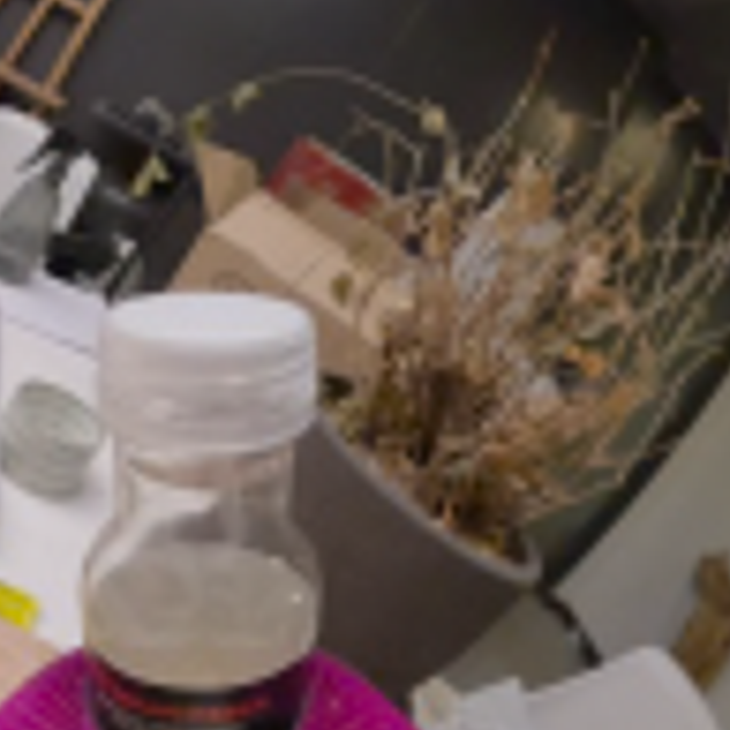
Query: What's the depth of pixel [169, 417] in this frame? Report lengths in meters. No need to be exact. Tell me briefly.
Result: 0.1 metres or so.
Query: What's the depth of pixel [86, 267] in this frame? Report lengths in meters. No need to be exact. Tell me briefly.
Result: 1.5 metres or so.
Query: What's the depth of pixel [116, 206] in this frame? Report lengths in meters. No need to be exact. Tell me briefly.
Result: 1.7 metres or so.
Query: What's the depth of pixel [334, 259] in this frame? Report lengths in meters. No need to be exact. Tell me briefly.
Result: 0.7 metres or so.
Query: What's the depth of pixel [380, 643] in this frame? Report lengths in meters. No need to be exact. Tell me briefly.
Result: 0.4 metres or so.
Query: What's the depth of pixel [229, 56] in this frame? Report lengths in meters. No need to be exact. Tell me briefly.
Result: 2.1 metres or so.
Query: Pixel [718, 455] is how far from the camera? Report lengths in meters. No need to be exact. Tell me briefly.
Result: That's 3.6 metres.
